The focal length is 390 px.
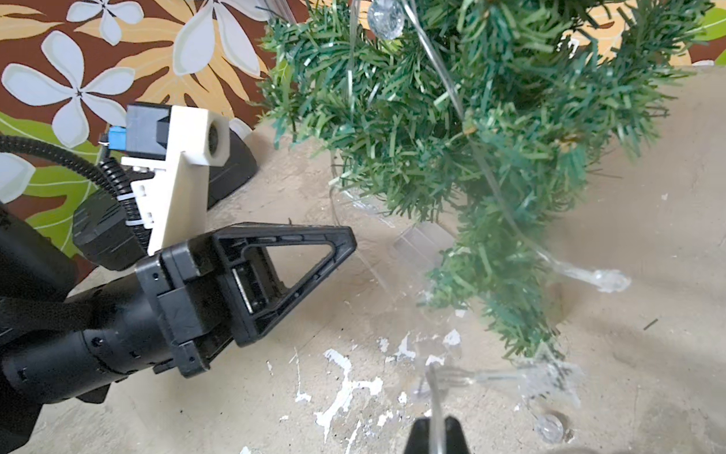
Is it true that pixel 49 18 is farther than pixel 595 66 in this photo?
Yes

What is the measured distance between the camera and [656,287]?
0.272 m

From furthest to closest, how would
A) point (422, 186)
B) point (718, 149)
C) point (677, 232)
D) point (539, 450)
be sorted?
point (718, 149)
point (677, 232)
point (539, 450)
point (422, 186)

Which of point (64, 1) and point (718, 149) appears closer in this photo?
point (718, 149)

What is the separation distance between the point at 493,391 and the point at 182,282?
0.219 metres

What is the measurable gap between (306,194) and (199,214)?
0.971 feet

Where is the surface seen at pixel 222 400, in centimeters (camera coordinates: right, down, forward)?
(-12.5, 15.0, 39.1)

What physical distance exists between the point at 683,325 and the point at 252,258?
302 mm

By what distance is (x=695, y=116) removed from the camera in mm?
363

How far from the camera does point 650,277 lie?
0.280m

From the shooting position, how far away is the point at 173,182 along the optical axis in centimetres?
25.1

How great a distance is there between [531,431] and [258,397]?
0.240 metres

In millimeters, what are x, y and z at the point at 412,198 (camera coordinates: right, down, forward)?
(25, -13, 183)

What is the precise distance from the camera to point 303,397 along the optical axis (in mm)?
354

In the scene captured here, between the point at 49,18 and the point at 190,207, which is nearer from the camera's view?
the point at 190,207

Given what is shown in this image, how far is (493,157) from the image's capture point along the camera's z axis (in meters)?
0.131

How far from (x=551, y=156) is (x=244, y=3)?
828 mm

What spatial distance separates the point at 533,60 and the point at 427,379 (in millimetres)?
257

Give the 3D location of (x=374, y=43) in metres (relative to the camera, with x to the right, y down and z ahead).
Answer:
(0.008, -0.093, 0.212)

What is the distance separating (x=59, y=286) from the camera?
24.9 cm

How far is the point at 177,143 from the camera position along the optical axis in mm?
251

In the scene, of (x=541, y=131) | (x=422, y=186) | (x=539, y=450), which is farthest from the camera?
(x=539, y=450)

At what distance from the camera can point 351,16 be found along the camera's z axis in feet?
0.673
